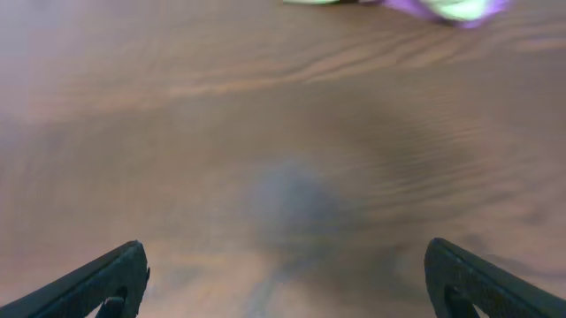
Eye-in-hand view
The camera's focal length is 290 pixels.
Does pixel 386,261 lie beyond 10 centimeters of the camera? Yes or no?
Yes
Does pixel 369,160 lie beyond 10 centimeters of the camera? Yes or no?
Yes
Does pixel 461,186 lie beyond 60 centimeters of the camera? Yes or no?
No
Does pixel 214,149 lie beyond 22 centimeters of the camera? Yes or no?
Yes
Does pixel 205,230 lie beyond 10 centimeters of the camera? Yes or no?
Yes
Does pixel 296,124 lie beyond 10 centimeters of the camera? Yes or no?
Yes
